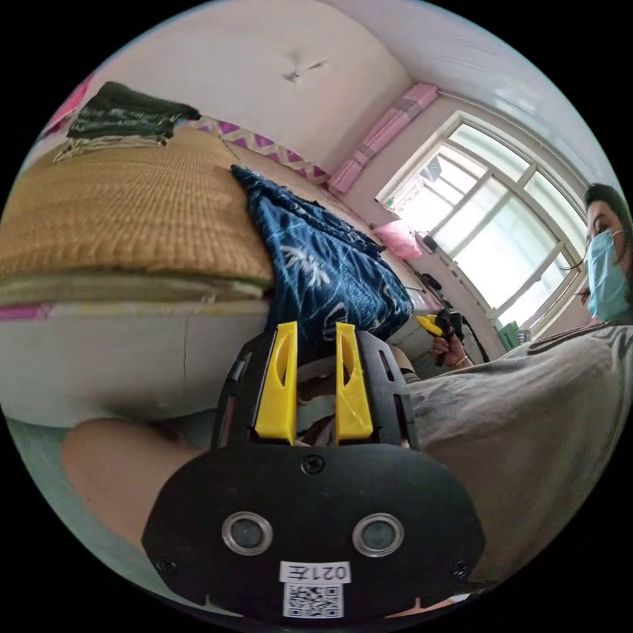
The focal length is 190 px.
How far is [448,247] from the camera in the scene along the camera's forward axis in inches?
71.28

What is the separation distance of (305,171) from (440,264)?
7.432ft

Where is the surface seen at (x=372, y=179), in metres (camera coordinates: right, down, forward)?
(0.769, -2.064, 2.144)

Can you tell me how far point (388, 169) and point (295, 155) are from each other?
1.31 metres

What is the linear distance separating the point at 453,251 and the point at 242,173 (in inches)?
90.22

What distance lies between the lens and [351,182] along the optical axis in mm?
2303

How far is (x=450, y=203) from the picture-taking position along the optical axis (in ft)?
5.54

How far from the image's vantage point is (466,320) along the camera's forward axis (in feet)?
5.23

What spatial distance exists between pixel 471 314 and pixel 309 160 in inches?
114.91

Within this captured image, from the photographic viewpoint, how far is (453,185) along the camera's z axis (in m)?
1.60

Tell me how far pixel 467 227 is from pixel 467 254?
331 millimetres

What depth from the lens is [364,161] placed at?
2.11 metres

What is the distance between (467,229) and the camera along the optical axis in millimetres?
1612

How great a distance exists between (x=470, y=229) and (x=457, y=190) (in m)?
0.56

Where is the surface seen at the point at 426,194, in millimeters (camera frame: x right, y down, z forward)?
(1436, -1720, 1876)

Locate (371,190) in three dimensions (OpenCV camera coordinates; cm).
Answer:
(74.7, -187.3, 218.3)

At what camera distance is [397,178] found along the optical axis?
1.98 meters

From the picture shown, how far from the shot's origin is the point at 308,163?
7.036ft
